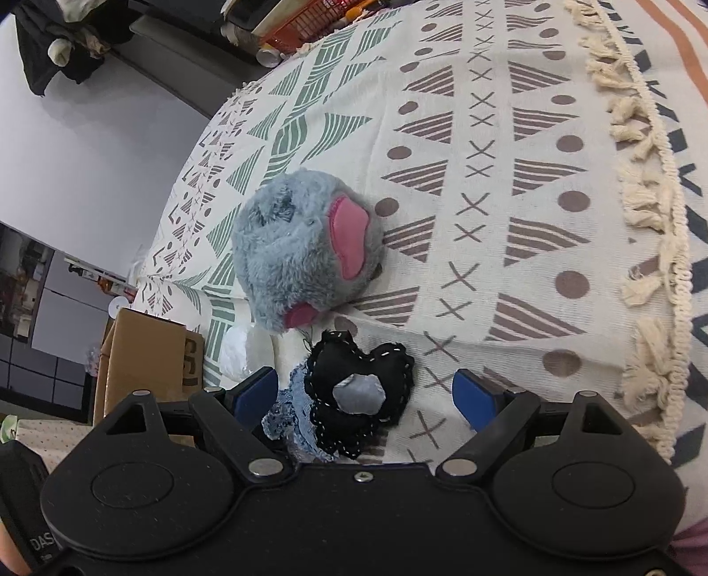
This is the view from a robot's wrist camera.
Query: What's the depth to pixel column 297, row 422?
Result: 7.3 inches
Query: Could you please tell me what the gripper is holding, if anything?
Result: The gripper doesn't appear to be holding anything, as its jaws are open.
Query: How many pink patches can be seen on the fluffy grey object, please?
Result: Two pink patches can be seen on it.
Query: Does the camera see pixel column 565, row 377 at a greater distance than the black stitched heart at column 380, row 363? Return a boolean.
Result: false
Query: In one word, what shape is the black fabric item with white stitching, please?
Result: Heart
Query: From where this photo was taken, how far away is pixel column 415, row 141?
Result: 8.7 inches
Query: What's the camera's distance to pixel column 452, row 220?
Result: 7.4 inches
